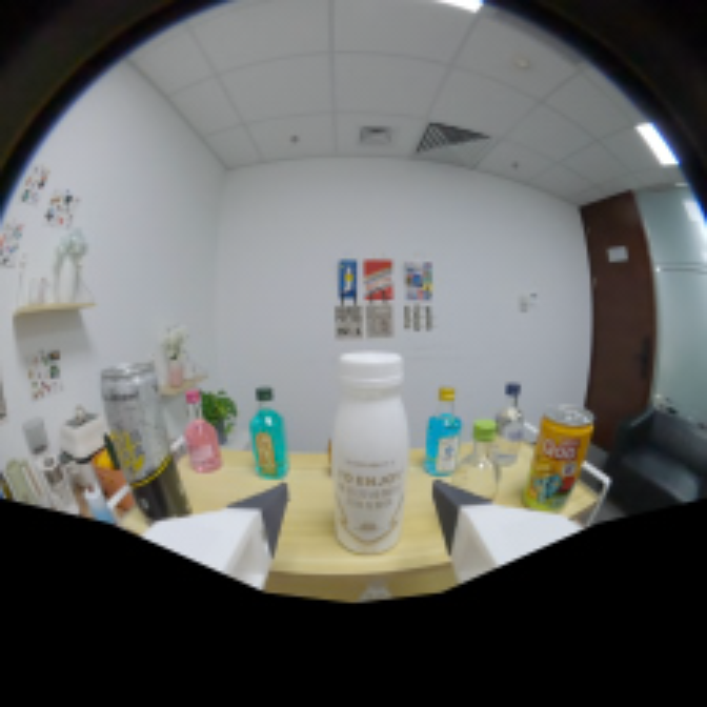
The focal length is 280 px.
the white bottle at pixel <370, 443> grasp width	0.045 m
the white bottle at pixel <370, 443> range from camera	0.156 m
